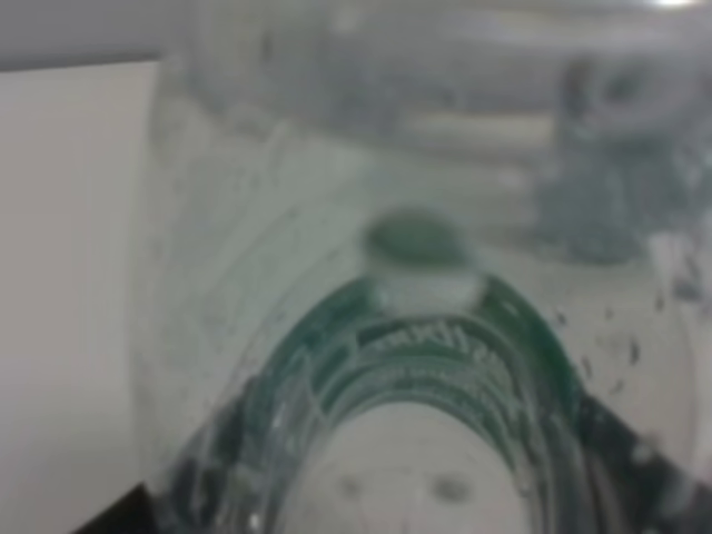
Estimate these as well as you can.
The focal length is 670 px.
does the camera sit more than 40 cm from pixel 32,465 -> No.
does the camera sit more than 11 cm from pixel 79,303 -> Yes.
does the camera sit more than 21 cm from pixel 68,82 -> Yes.
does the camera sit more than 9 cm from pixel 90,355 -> Yes.
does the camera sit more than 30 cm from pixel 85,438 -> No.
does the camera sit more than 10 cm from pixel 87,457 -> Yes.
